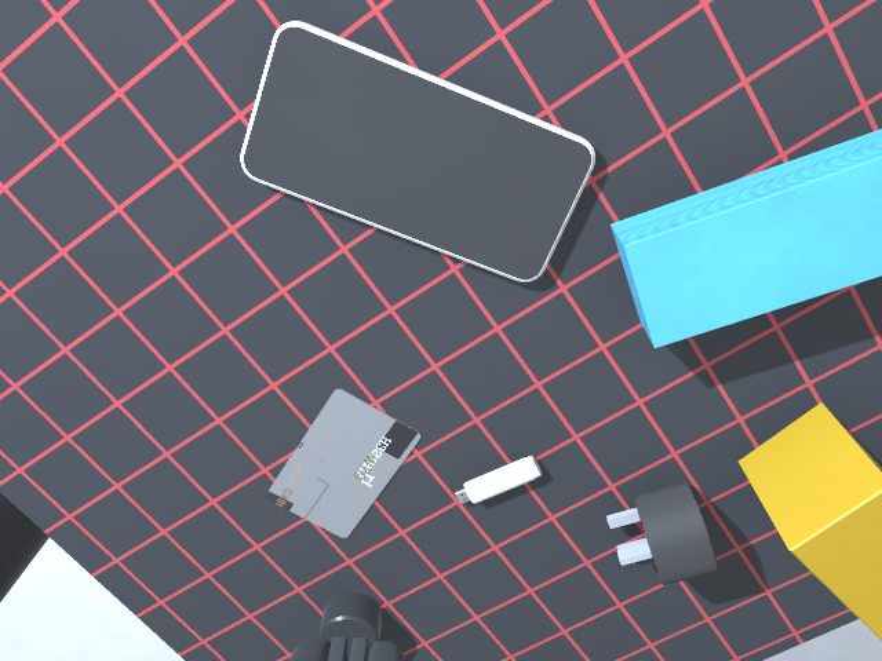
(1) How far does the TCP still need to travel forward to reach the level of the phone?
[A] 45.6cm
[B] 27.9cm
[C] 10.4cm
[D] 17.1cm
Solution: [B]
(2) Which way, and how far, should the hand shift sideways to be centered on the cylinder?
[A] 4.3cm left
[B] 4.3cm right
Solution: [A]
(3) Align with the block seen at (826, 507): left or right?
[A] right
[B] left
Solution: [A]
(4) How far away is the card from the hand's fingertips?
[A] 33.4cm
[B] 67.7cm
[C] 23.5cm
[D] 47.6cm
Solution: [A]
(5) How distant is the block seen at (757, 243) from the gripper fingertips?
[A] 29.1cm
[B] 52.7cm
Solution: [A]
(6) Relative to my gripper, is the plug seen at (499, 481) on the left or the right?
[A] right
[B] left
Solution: [A]
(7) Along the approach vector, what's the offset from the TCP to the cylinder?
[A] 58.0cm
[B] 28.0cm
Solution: [B]
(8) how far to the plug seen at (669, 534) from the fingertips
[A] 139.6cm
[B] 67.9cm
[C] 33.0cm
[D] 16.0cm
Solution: [C]
